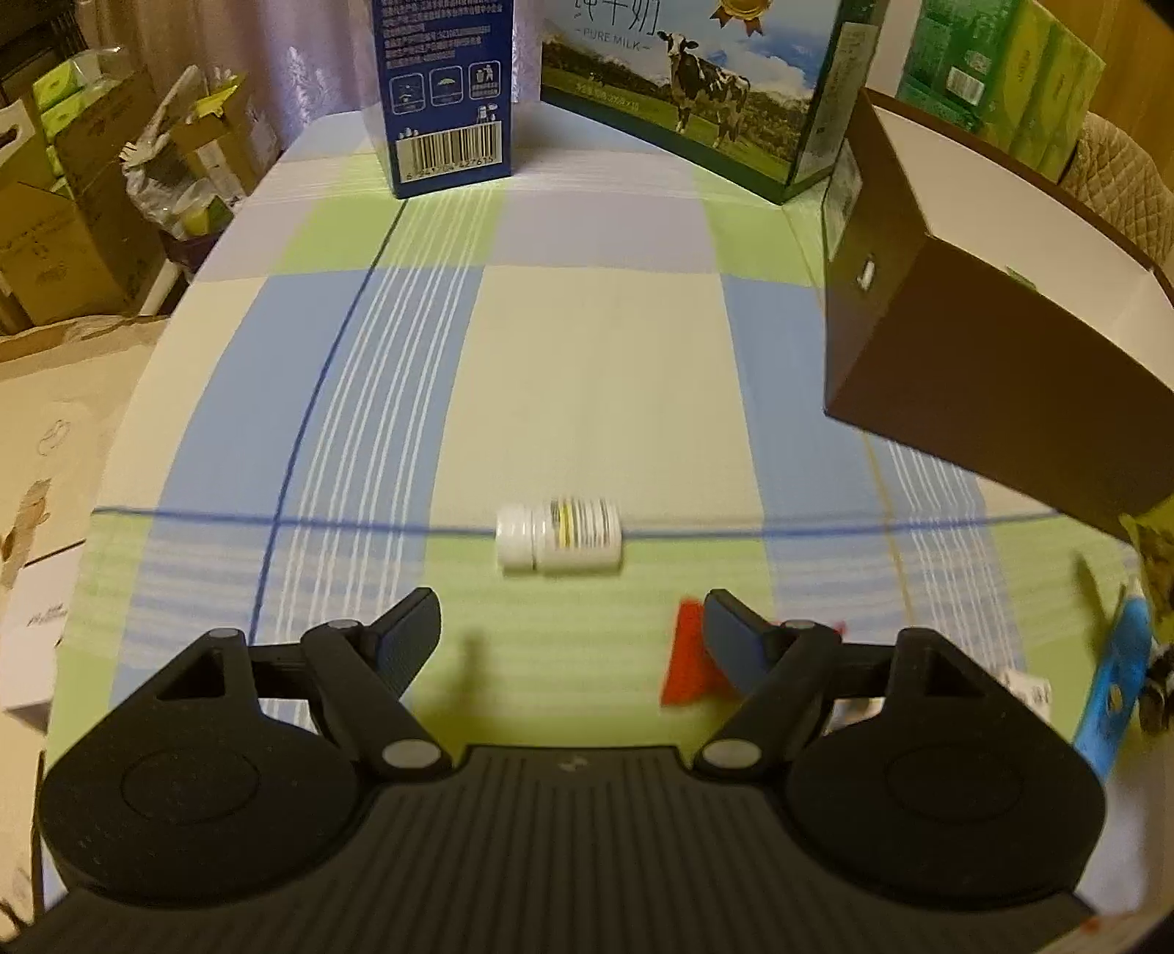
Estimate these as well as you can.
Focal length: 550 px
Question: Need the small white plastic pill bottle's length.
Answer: 0.047 m

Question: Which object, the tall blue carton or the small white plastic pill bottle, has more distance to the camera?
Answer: the tall blue carton

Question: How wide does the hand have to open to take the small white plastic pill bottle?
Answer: 0.028 m

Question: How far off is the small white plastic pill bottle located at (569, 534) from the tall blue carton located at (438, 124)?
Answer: 0.294 m

